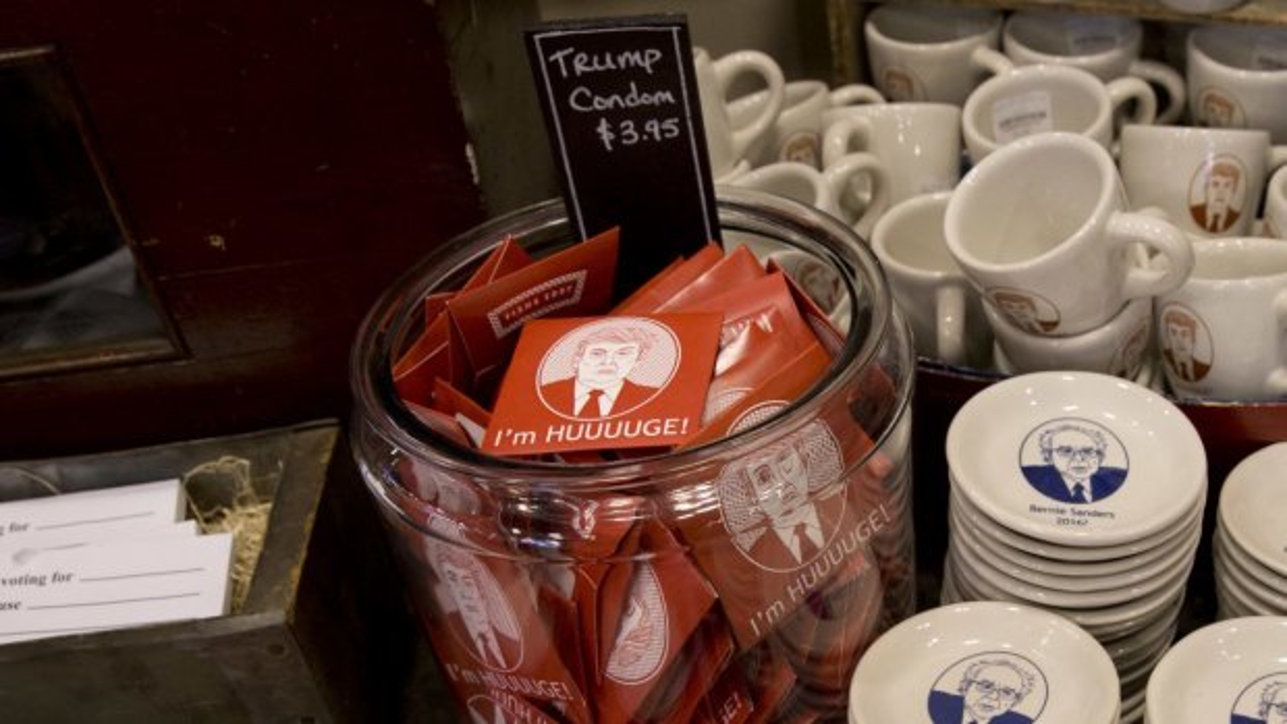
### How long is the white plate with face at pixel (1076, 451), as best you can tell in cm?
9.6

### Taking depth into account, what's the distance between the red packet with circular logo at pixel (605, 384) and the chalkboard price tag at pixel (627, 135) in cm?
9.6

### Do you know how wide the white ceramic mug at pixel (1059, 235) is in cm?
9.5

### In the actual world, the white ceramic mug at pixel (1059, 235) is how far from the white plate with face at pixel (1076, 451) in cm?
11.3

### What is the longest measurement of the red packet with circular logo at pixel (605, 384) in cm?
8.0

### Which is at a greater distance from the camera, the white ceramic mug at pixel (1059, 235) or the red packet with circular logo at pixel (605, 384)?
white ceramic mug

